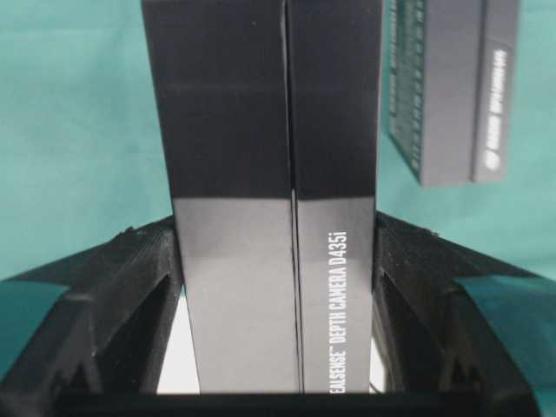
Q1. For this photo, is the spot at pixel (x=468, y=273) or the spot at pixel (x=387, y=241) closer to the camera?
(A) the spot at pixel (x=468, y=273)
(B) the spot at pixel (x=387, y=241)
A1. (A) the spot at pixel (x=468, y=273)

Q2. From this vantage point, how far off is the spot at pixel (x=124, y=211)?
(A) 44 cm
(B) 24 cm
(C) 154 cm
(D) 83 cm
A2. (A) 44 cm

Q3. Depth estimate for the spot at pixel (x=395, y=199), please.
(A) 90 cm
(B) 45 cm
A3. (B) 45 cm

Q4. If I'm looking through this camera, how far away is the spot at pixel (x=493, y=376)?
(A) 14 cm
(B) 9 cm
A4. (B) 9 cm

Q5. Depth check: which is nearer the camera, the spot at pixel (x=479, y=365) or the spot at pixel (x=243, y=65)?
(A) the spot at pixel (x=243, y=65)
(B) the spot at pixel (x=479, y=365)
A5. (B) the spot at pixel (x=479, y=365)

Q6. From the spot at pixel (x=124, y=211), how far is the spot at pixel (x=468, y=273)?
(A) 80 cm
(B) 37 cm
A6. (B) 37 cm

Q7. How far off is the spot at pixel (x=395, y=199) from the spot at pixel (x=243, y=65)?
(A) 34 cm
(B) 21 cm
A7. (A) 34 cm

